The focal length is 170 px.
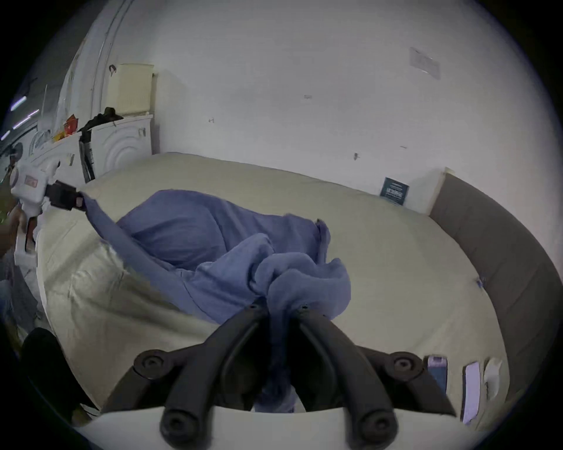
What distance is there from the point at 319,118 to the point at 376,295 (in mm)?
914

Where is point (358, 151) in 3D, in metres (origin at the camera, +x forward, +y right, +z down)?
(0.842, 0.445, -0.429)

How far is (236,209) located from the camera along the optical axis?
436 mm

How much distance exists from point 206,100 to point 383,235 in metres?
1.32

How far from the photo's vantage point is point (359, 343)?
20.6 centimetres

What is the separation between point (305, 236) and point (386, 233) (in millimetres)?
343

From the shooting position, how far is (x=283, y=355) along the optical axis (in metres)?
0.09

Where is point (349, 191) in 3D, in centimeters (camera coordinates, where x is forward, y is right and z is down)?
(81.7, 35.7, -17.9)

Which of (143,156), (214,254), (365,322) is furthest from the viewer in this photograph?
(143,156)

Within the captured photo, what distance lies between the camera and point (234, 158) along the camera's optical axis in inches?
41.74

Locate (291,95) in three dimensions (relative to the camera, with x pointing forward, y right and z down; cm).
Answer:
(77.3, 5.4, -74.9)

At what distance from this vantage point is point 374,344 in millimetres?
203

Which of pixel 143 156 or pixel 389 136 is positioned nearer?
pixel 389 136

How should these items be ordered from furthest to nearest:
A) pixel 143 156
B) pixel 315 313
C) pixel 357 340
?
pixel 143 156, pixel 357 340, pixel 315 313

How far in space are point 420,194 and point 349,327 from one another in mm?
1059

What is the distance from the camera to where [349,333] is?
221 mm

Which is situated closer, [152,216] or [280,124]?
[152,216]

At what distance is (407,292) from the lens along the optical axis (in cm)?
29.2

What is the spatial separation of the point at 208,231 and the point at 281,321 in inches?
12.43

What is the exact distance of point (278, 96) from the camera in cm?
79.1

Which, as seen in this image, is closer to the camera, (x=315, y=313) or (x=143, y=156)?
(x=315, y=313)

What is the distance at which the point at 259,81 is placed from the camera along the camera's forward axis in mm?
758

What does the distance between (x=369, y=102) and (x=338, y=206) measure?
2.212 feet
